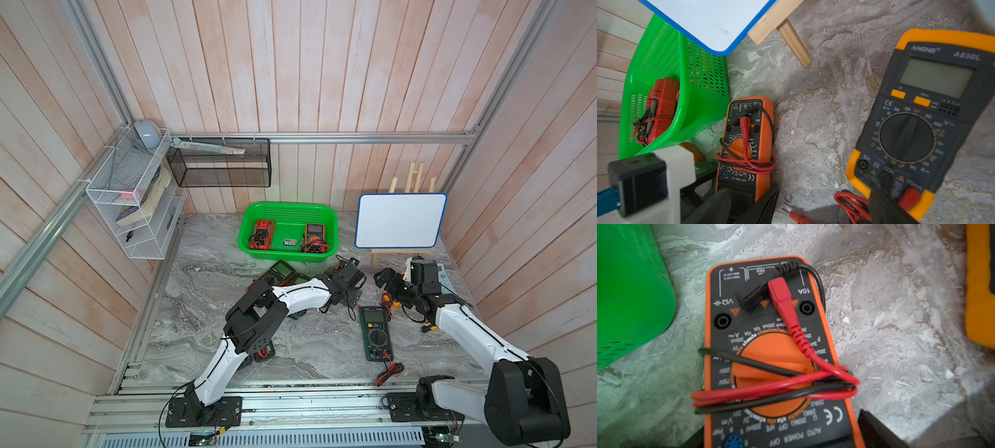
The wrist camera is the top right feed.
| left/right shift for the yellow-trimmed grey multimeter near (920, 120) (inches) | right: 3.7 |
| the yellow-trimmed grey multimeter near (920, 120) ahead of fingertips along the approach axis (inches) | 1.7 |
